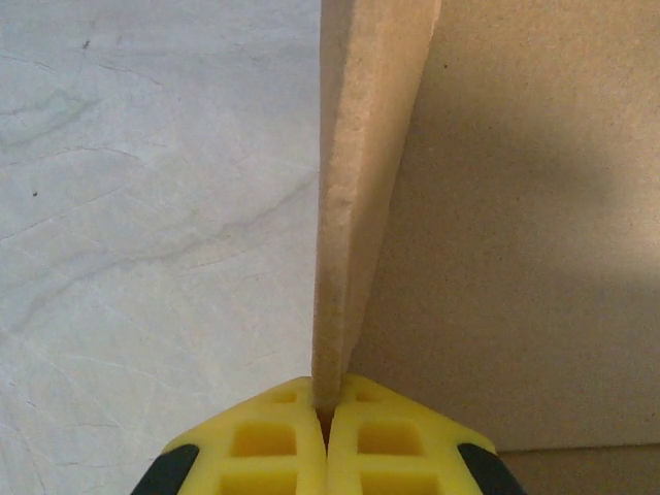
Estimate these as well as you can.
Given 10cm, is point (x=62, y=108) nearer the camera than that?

No.

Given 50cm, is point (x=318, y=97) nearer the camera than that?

Yes.

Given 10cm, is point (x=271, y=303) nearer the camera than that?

No.

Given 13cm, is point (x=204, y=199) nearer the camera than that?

No.

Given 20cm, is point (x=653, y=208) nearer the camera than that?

Yes.

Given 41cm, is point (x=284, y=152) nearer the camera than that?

Yes.

